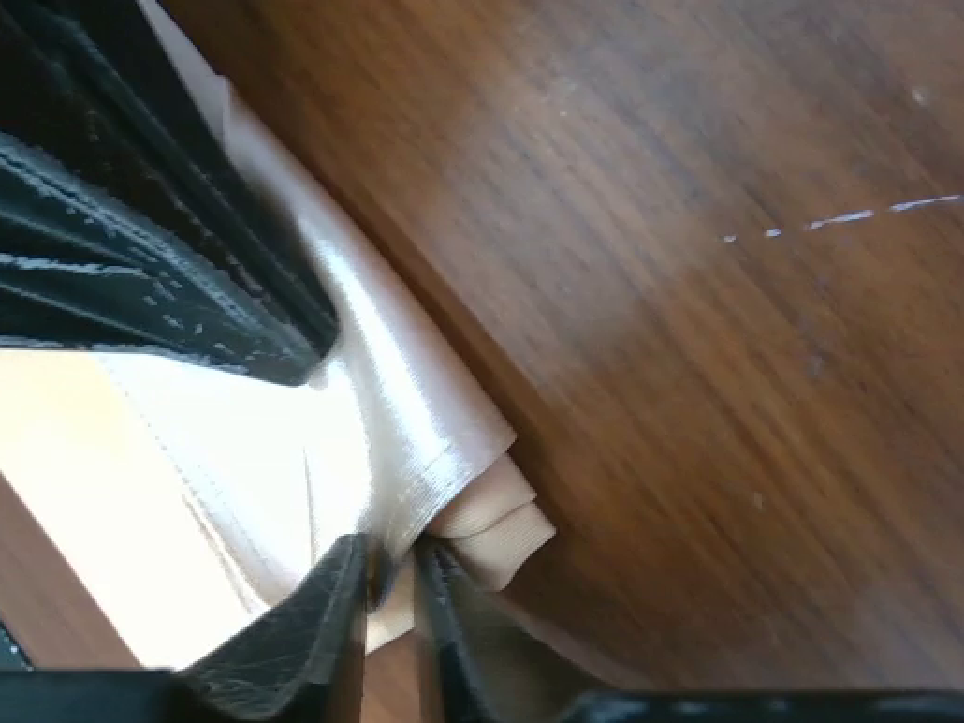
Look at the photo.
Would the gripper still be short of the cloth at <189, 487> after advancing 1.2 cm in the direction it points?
Yep
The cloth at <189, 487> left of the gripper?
Yep
